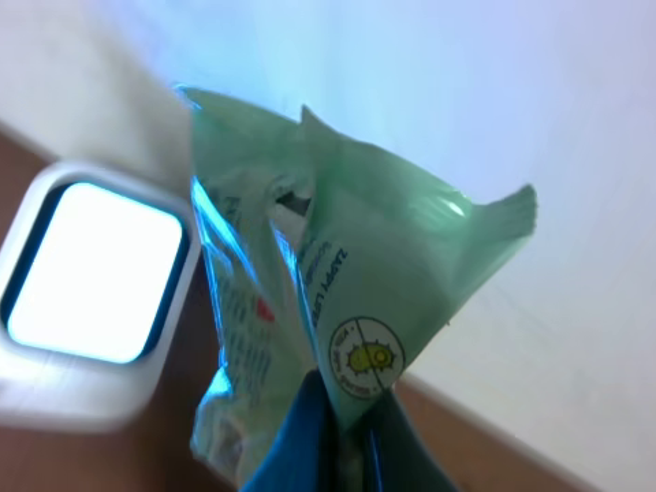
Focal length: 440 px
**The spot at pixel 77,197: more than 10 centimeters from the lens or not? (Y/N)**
Y

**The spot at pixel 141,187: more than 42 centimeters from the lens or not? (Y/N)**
N

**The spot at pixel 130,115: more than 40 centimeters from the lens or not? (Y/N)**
N

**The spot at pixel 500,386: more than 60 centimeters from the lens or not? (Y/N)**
N

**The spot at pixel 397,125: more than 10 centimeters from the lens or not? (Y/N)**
Y

